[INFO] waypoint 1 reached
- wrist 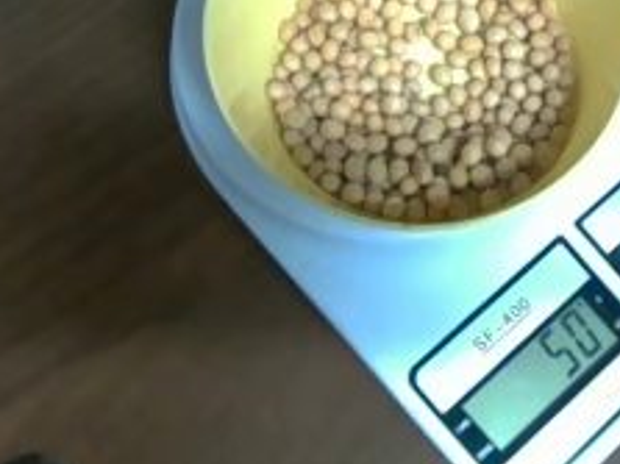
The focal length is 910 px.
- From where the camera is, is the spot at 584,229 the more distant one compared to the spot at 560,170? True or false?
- true
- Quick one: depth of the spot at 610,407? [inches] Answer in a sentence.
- It's about 10.9 inches away.
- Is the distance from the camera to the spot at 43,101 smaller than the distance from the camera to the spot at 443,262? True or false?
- false
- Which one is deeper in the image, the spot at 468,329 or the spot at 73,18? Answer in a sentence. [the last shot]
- The spot at 73,18 is the farther one.
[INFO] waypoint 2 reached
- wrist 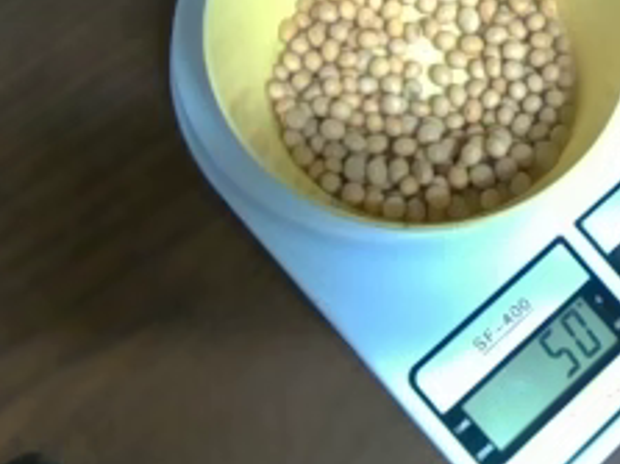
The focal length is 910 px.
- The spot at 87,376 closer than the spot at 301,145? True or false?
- false
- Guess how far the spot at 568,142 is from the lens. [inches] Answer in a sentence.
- The depth is 10.2 inches.
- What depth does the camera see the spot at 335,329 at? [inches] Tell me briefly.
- Roughly 12.3 inches from the viewpoint.
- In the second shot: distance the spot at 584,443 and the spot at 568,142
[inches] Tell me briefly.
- Estimated: 3.8 inches.
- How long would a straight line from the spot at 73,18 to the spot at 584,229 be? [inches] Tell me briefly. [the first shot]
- Just about 8.0 inches.
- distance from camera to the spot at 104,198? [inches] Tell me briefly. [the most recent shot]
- About 13.2 inches.
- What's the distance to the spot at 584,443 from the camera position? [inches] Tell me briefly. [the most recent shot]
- Looks like 10.9 inches.
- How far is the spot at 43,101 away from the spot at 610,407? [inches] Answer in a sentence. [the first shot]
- They're about 8.9 inches apart.
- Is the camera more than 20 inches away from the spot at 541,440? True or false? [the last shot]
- false
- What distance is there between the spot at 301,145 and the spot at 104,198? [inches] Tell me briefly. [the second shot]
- About 3.5 inches apart.
